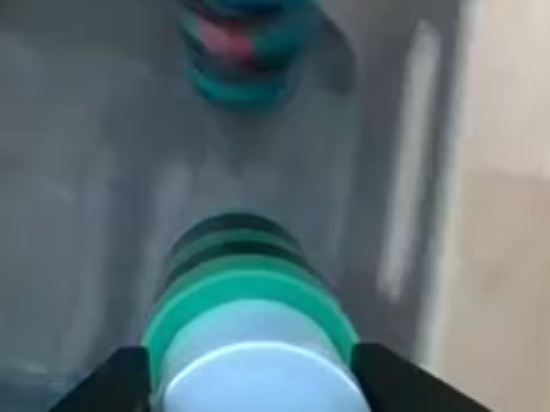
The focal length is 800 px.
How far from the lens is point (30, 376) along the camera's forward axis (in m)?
0.208

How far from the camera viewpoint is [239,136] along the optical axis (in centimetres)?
22.4

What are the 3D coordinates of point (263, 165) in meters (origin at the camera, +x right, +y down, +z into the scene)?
(-0.004, -0.011, 0.223)

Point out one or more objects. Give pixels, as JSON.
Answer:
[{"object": "grey tray", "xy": [411, 153]}]

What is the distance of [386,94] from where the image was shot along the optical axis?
22.9cm

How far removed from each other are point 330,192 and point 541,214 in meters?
0.057

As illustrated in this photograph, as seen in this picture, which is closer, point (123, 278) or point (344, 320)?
point (344, 320)

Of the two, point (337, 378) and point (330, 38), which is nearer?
point (337, 378)

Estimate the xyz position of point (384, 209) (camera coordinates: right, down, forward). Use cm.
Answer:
(2.9, 0.1, 22.2)

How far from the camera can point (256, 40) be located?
7.07 inches

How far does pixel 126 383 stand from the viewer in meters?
0.090

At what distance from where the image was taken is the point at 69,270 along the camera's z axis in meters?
0.214

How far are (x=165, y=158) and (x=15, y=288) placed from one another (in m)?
0.055

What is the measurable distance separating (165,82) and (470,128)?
0.086m

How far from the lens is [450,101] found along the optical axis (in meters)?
0.151

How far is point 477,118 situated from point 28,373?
0.466ft

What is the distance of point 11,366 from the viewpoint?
208mm

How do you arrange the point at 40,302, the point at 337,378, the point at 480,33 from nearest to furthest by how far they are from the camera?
1. the point at 337,378
2. the point at 40,302
3. the point at 480,33
